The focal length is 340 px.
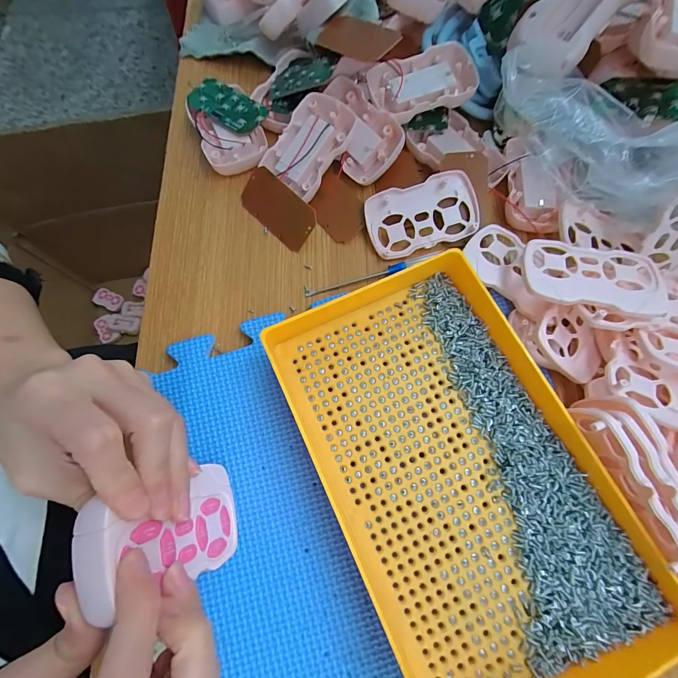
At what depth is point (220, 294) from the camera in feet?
0.892

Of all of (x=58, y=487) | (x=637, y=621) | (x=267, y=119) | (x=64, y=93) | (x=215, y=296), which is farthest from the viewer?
(x=64, y=93)

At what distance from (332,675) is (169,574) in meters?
0.120

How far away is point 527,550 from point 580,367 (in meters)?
0.125

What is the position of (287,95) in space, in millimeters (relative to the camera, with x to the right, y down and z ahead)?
(-46, -216, 298)

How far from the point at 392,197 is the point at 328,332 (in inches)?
4.98

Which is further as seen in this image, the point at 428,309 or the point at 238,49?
the point at 238,49

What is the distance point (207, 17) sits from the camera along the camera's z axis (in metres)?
0.355

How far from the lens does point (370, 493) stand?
209 millimetres

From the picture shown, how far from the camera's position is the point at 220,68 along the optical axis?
1.115ft

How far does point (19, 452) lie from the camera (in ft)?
0.519

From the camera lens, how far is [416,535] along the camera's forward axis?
202mm

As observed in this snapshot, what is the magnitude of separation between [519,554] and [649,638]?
67 mm

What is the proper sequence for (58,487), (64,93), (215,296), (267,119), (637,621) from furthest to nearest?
1. (64,93)
2. (267,119)
3. (215,296)
4. (637,621)
5. (58,487)

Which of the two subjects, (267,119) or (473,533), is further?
(267,119)

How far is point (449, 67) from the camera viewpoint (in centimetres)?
28.9

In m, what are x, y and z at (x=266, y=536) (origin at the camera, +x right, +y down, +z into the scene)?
(-0.046, 0.125, 0.212)

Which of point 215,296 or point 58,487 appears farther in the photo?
point 215,296

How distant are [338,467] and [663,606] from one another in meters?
0.188

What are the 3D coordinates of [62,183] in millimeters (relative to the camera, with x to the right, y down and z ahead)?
(-589, -332, 714)

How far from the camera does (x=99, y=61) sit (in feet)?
4.391

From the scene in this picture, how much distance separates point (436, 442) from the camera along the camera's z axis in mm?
217

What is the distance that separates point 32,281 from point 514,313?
36.6 centimetres
